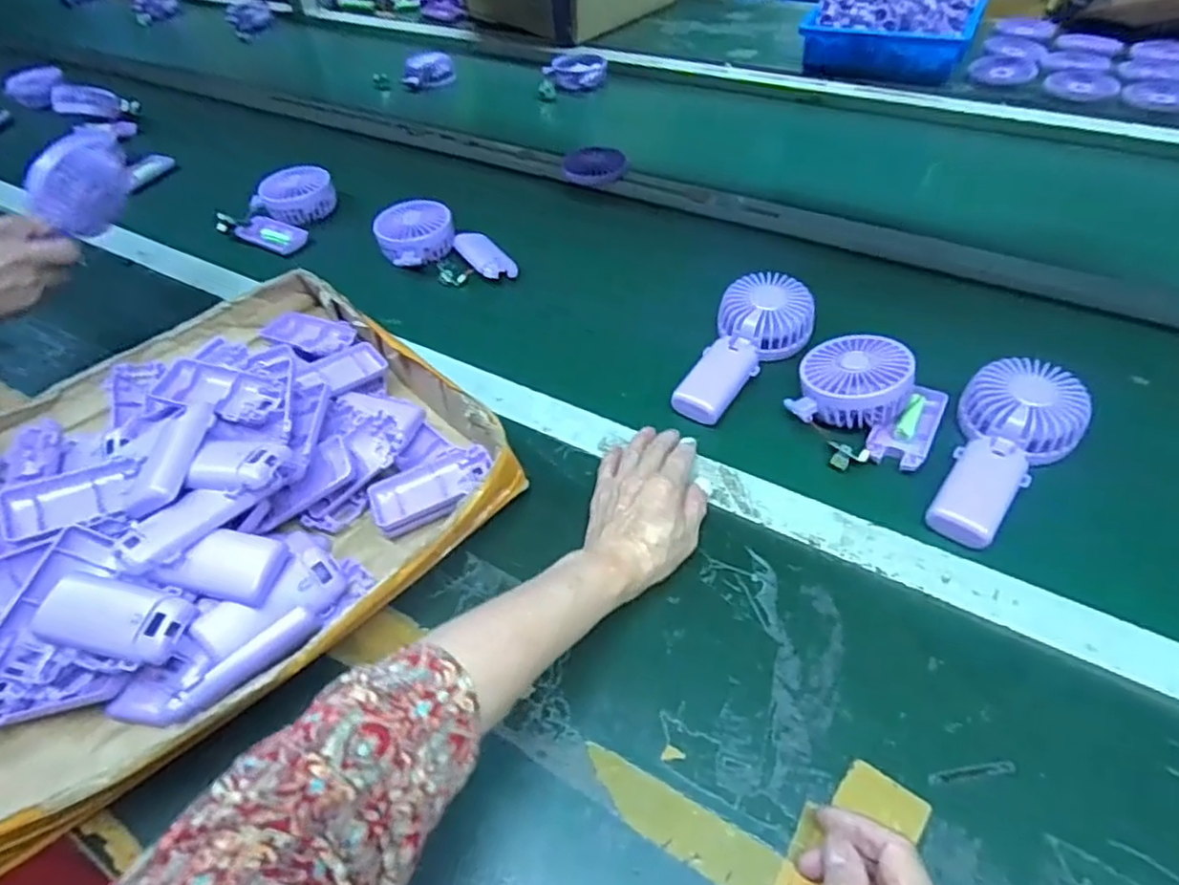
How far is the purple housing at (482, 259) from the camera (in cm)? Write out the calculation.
Edges: (462, 232), (512, 279)
True span: about 7.9 cm
Span in the image = sqrt((512 - 462)^2 + (279 - 232)^2) = 69 px
Focal length: about 670 px
Distance from the camera = focal length * true span / span in the image = 670 * 7.9 / 69 = 76.7 cm
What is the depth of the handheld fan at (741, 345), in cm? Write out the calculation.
Edges: (784, 273), (707, 425)
True span: about 15.3 cm
Span in the image = sqrt((784 - 707)^2 + (425 - 273)^2) = 170 px
Distance from the camera = focal length * true span / span in the image = 670 * 15.3 / 170 = 60.3 cm
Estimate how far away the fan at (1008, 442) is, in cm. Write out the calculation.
Edges: (1067, 370), (928, 527)
True span: about 15.9 cm
Span in the image = sqrt((1067 - 928)^2 + (527 - 370)^2) = 210 px
Distance from the camera = focal length * true span / span in the image = 670 * 15.9 / 210 = 50.7 cm
